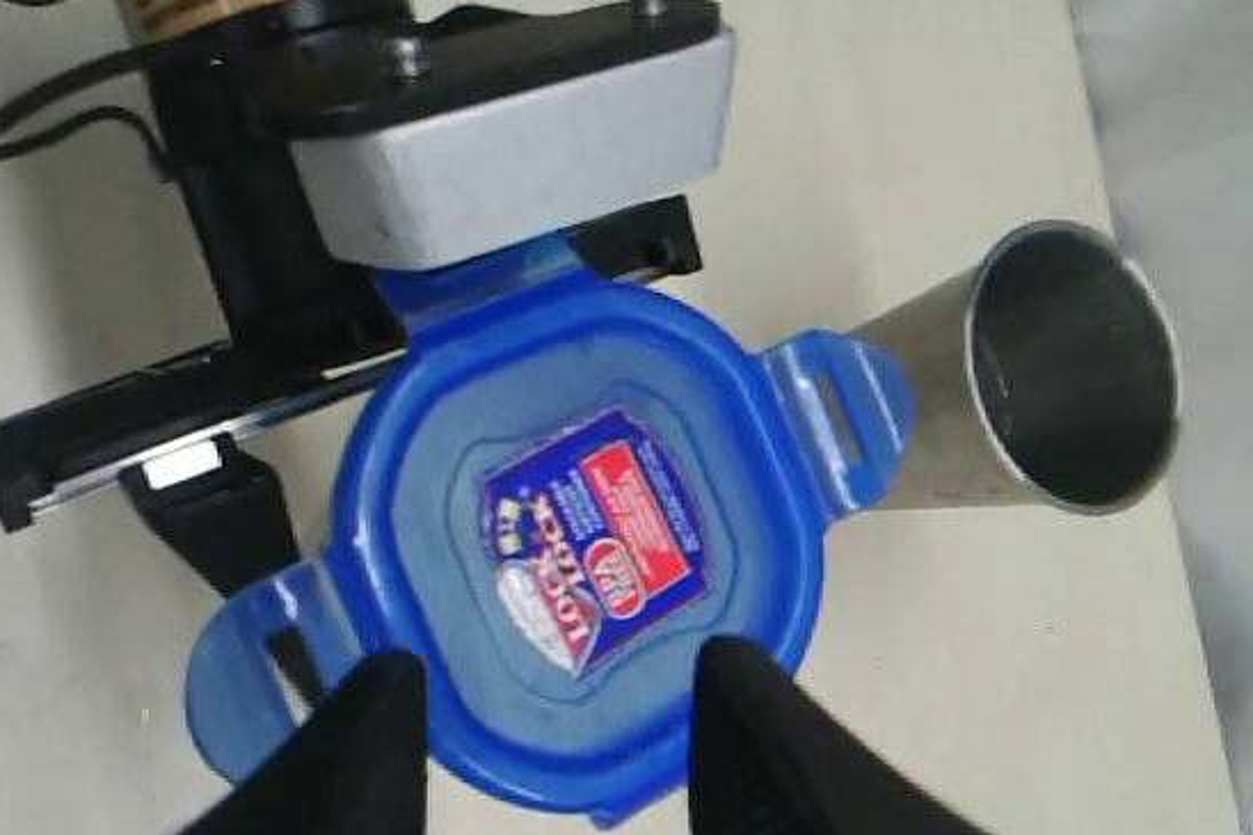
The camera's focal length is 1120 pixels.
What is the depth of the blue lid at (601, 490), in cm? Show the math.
Actual span ≈ 10.2 cm
Edges: (501, 794), (665, 297)
Span in the image = √((665 - 501)² + (794 - 297)²) = 523 px
Distance from the camera = focal length × actual span / span in the image = 1120 × 10.2 / 523 = 21.8 cm
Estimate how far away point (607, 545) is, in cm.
22.0
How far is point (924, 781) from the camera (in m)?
0.458
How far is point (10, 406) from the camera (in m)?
0.330
